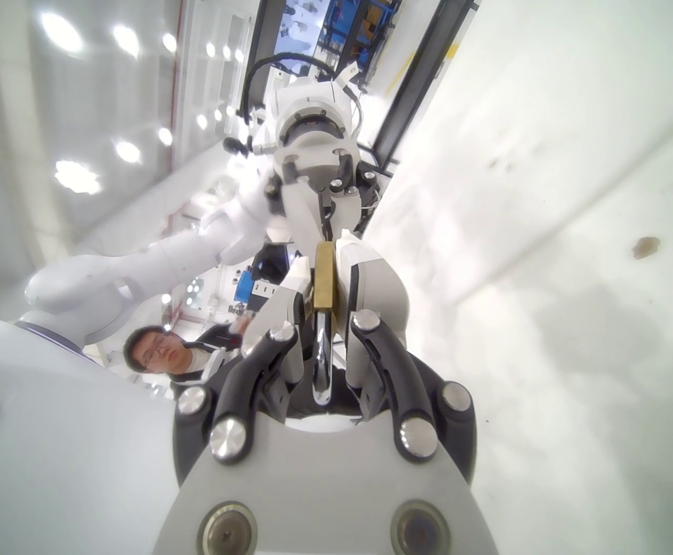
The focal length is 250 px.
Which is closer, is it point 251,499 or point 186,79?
point 251,499

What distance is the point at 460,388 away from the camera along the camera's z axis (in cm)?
7.4

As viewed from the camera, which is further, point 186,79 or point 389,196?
point 186,79

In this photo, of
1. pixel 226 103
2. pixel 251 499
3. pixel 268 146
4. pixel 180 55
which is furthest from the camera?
pixel 226 103

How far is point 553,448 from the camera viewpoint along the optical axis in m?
0.14

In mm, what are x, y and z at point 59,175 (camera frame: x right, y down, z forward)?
(-3579, -1225, 3049)

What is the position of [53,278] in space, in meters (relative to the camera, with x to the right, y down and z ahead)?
(-0.415, 0.015, 0.349)

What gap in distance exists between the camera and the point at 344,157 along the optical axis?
7.29 inches

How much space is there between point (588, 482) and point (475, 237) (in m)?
0.20

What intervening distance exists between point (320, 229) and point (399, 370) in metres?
0.10

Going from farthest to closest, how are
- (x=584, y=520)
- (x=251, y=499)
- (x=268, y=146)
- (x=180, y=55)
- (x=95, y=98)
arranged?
(x=180, y=55)
(x=95, y=98)
(x=268, y=146)
(x=584, y=520)
(x=251, y=499)

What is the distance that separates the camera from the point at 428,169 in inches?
14.79

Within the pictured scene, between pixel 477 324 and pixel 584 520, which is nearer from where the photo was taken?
pixel 584 520

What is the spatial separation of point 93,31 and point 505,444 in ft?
16.16

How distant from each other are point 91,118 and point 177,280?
14.649ft

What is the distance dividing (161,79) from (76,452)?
5.58m

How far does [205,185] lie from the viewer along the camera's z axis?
5.23 m

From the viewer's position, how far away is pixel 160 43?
359.6 centimetres

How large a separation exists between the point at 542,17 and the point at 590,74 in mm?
121

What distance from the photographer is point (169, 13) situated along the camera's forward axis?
11.406 ft

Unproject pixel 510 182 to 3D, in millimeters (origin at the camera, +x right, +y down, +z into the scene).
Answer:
(164, -79, 226)

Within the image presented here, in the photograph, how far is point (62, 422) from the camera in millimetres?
220

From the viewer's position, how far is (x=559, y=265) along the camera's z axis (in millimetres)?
170
